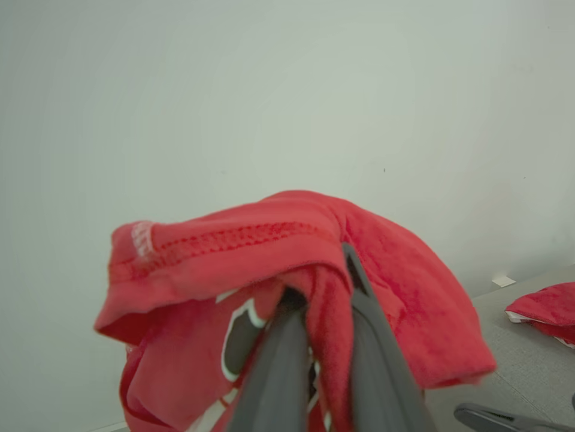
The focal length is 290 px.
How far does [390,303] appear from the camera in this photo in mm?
95

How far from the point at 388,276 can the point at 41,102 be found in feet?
1.808

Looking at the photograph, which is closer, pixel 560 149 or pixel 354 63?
pixel 354 63

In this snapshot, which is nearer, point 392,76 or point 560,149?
point 392,76

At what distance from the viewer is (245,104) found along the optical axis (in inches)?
21.11

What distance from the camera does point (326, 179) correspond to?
63.5 centimetres

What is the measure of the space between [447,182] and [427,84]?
0.262m

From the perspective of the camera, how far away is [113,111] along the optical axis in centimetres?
47.9

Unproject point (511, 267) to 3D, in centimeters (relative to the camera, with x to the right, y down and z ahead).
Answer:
(85.2, 19.4, 100.8)

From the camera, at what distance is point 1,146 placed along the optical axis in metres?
0.448

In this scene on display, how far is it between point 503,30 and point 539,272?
990 millimetres

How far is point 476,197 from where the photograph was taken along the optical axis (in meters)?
0.811

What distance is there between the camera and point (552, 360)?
0.435 metres

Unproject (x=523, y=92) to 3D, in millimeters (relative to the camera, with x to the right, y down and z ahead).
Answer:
(652, -346, 739)

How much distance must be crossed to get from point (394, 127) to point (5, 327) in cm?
84.1

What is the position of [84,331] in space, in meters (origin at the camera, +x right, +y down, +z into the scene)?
(-0.382, 0.219, 0.572)

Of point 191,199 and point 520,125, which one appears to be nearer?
point 191,199

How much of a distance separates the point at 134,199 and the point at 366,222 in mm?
502

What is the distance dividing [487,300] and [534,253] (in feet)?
2.219

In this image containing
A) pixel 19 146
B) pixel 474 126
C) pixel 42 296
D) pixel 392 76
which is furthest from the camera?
pixel 474 126

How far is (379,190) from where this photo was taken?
0.688 metres

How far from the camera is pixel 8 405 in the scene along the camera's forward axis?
0.569 meters

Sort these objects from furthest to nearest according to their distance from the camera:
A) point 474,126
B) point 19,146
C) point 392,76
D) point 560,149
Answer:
1. point 560,149
2. point 474,126
3. point 392,76
4. point 19,146
